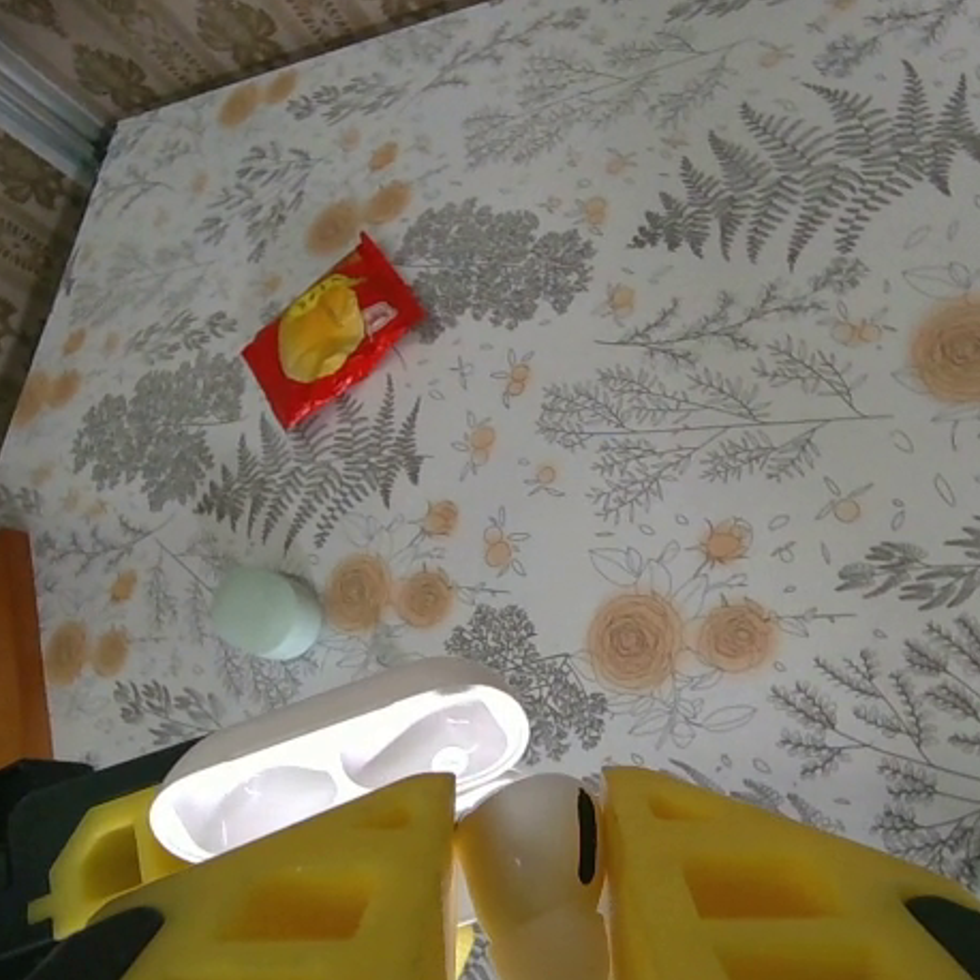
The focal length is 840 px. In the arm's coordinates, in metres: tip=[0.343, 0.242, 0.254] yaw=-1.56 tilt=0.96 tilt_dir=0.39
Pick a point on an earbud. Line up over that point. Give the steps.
Earbud: pixel (529, 854)
Going straight down, the gripper lands at: (530, 814)
Error right in the image ≈ 0.002 m
Error up in the image ≈ -0.005 m
Image right, in the arm's axes = (cos(yaw), sin(yaw)) = (cos(-1.56), sin(-1.56)) = (0.011, -1.000)
Image up, in the arm's axes = (-sin(yaw), cos(yaw)) = (1.000, 0.011)
Move = error right · image right + error up · image up = 0.002 · (0.011, -1.000) + (-0.005) · (1.000, 0.011) = (-0.005, -0.002) m
New position = tip + move = (0.343, 0.242) + (-0.005, -0.002) = (0.338, 0.240) m
Length of the move = √((-0.005)² + (-0.002)²) = 0.005 m
Lined up before moving (within 0.02 m)? 0.005 < 0.02, so yes
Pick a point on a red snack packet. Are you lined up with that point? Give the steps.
Red snack packet: pixel (388, 304)
Going straight down, the gripper lands at: (530, 814)
Error right in the image ≈ -0.187 m
Error up in the image ≈ 0.276 m
Image right, in the arm's axes = (cos(yaw), sin(yaw)) = (cos(-1.56), sin(-1.56)) = (0.011, -1.000)
Image up, in the arm's axes = (-sin(yaw), cos(yaw)) = (1.000, 0.011)
Move = error right · image right + error up · image up = -0.187 · (0.011, -1.000) + 0.276 · (1.000, 0.011) = (0.274, 0.190) m
New position = tip + move = (0.343, 0.242) + (0.274, 0.190) = (0.617, 0.432) m
Length of the move = √(0.274² + 0.190²) = 0.333 m
Lined up (within 0.02 m)? 0.333 ≥ 0.02, so no
